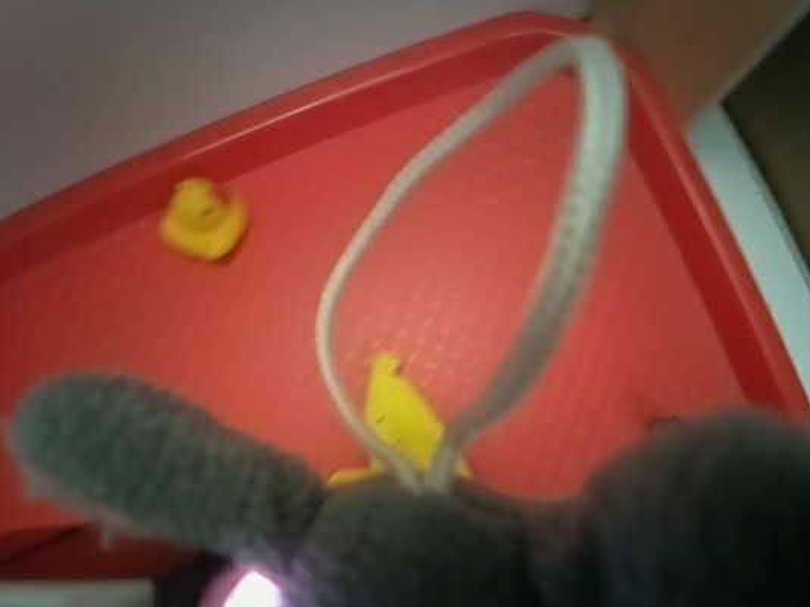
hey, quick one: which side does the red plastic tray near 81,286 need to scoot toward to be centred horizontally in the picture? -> Right
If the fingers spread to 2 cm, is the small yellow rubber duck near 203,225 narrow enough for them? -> No
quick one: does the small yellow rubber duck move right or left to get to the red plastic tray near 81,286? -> Left
